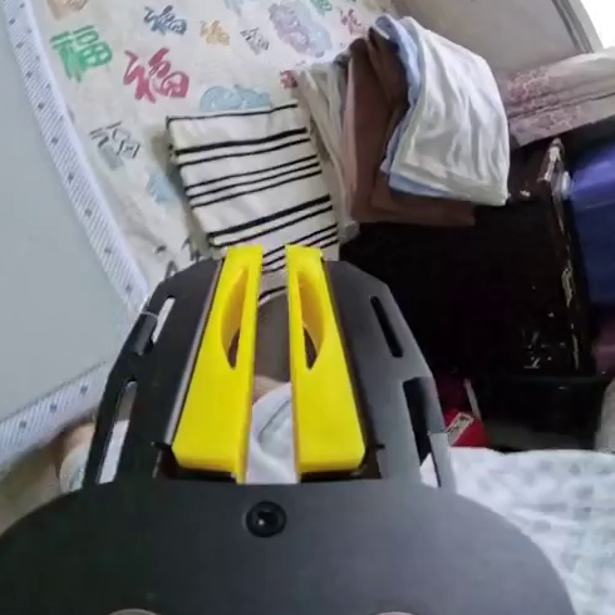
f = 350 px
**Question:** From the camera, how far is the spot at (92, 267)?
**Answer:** Around 42.5 centimeters.

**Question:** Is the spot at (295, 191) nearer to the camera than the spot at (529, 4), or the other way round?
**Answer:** The spot at (295, 191).

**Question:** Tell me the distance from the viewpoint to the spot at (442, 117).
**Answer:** Around 59.1 centimeters.

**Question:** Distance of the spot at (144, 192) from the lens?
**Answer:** Around 47.4 centimeters.

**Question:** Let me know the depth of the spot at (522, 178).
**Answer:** Around 77.2 centimeters.

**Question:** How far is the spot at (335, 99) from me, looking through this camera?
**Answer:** Around 66.4 centimeters.

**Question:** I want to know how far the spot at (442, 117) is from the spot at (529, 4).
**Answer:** Around 87.5 centimeters.

